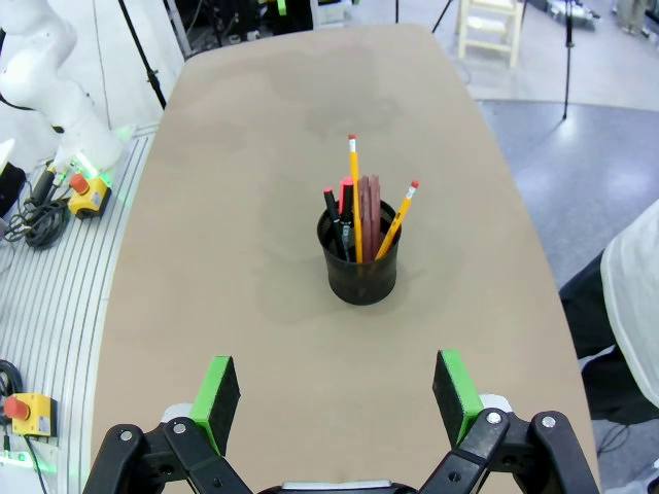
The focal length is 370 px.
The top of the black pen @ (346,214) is 117 mm above the table.
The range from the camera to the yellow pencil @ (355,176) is 362 mm.
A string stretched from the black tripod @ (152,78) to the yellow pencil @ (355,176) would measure 965 mm.
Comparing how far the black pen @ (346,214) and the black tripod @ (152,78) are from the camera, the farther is the black tripod.
